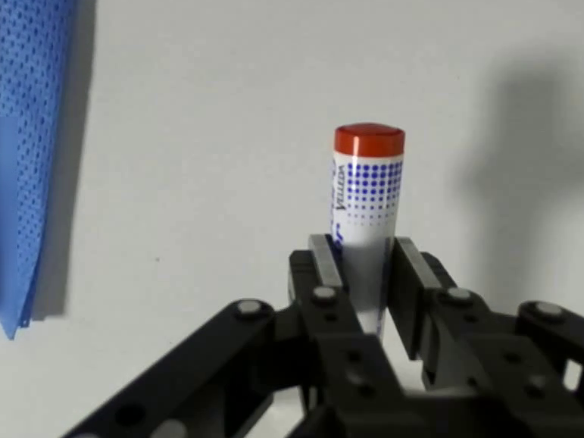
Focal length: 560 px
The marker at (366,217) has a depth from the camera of 15.8 centimeters.
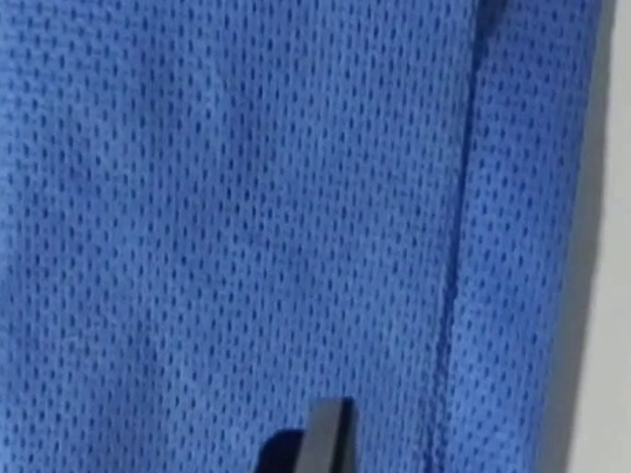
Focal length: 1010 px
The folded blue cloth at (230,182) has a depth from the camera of 23.6 centimeters.
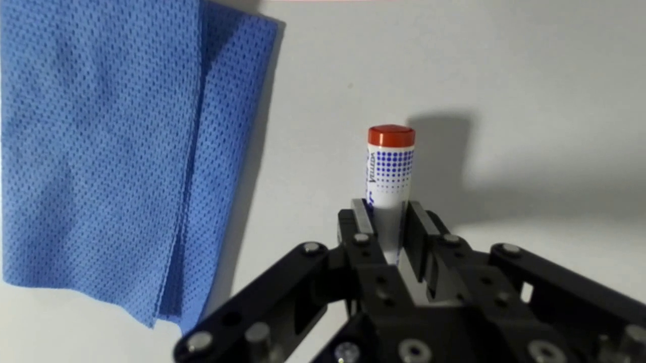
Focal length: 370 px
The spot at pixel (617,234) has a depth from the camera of 18.0 centimeters.
